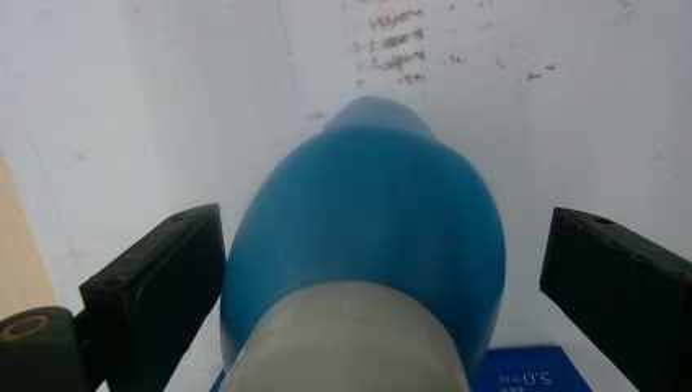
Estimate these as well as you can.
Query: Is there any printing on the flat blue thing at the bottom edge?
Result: Yes, there is pale printing on it.
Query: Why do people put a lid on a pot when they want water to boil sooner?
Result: A lid keeps heat and steam from escaping, so the water heats up faster.
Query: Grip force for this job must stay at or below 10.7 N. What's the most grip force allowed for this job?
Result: The grip force limit is 10.7 N.
Query: Please determine whether the blue label at [521, 373] is closer to the camera than the spot at pixel [191, 301]. True or false?
Result: false
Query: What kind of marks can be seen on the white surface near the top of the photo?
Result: Brown, smudgy streaks and specks
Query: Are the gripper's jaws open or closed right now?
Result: The gripper is open.
Query: How far does the camera sit from the spot at pixel [532, 203], in inches?
Result: 8.7 in
Query: I want to know how far the spot at pixel [376, 133] is from the camera. Answer in inches.
Result: 2.5 in
Query: How far does the camera sit from the spot at pixel [31, 175], in inches?
Result: 9.3 in
